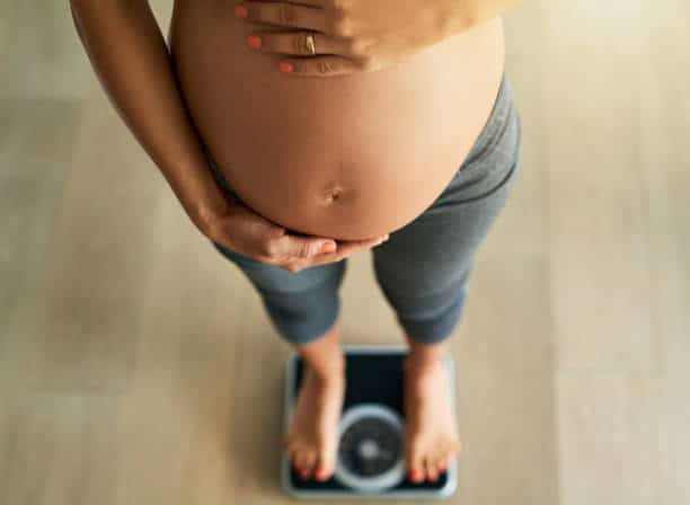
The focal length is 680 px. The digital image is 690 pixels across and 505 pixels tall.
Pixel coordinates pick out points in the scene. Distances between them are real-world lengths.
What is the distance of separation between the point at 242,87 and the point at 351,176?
11 centimetres

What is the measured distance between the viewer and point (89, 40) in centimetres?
54

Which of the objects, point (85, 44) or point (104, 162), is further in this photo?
point (104, 162)

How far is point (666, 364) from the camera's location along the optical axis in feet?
3.84

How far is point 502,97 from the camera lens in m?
0.62

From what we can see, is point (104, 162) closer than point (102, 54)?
No

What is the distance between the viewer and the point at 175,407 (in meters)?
1.17

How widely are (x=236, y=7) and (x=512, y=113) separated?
292 mm

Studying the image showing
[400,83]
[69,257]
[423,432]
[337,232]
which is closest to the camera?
[400,83]

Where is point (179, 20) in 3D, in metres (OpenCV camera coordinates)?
(-0.14, -0.19, 0.56)

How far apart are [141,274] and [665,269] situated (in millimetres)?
978

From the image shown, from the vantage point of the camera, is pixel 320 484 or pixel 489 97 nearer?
pixel 489 97

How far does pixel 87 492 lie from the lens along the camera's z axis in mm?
1113

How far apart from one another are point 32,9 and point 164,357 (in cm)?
95

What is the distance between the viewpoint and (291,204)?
566 mm

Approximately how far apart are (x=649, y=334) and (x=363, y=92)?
2.97 feet

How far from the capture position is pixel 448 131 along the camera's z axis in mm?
542

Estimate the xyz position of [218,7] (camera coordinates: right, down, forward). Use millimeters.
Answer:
(-96, -185, 513)

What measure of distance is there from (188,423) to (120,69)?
0.77 m

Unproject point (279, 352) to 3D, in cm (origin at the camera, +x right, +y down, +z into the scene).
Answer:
(-12, 18, 121)

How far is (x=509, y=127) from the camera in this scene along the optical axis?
637 mm

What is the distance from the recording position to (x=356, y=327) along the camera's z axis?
4.00ft

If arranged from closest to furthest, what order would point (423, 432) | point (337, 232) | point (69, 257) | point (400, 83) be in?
point (400, 83) → point (337, 232) → point (423, 432) → point (69, 257)
